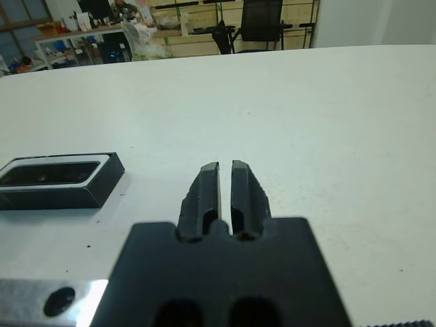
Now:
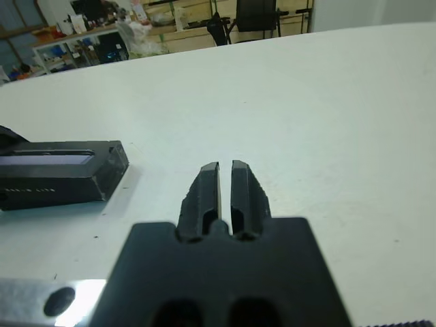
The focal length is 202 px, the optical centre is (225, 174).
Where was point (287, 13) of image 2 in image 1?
[290, 26]
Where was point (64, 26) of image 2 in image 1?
[69, 22]
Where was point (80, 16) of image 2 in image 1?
[86, 14]
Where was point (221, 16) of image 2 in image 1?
[226, 24]
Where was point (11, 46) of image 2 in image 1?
[14, 38]
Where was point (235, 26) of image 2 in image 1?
[239, 35]
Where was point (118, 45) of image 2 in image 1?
[121, 45]
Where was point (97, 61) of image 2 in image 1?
[100, 59]
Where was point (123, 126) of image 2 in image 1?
[123, 129]
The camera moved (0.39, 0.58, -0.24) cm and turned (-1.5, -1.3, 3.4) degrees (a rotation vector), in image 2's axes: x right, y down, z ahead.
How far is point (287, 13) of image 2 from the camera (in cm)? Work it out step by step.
Same point in image 1: (290, 26)
Lens distortion: small
Corrected for the turn = (290, 26) rotated by (1.5, 1.3, -3.4) degrees = (287, 13)
Parallax in x = 287 - 287 = 0 px, too small to triangulate
Depth by eye: about 215.6 cm
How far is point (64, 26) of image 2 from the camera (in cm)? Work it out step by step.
Same point in image 1: (69, 22)
Lens distortion: too large to triangulate
Depth by eye: about 294.1 cm
